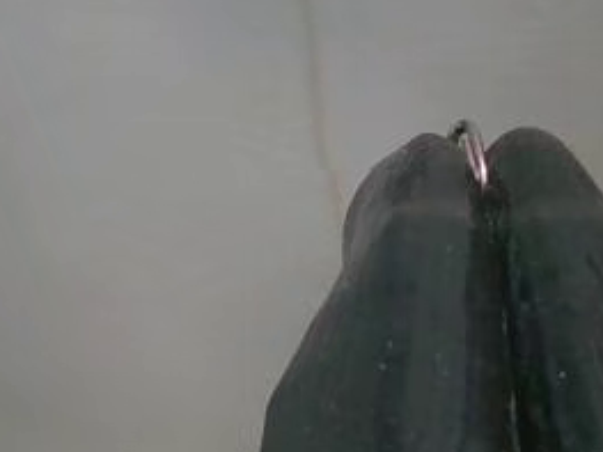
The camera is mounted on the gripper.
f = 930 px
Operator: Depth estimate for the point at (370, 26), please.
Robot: 60.1 centimeters.
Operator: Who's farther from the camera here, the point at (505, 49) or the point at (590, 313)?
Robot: The point at (505, 49).
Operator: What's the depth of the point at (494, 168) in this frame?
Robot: 8.7 centimeters.
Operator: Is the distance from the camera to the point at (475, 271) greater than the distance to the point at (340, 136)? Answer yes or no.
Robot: No.
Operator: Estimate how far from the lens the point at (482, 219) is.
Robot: 7.8 centimeters.
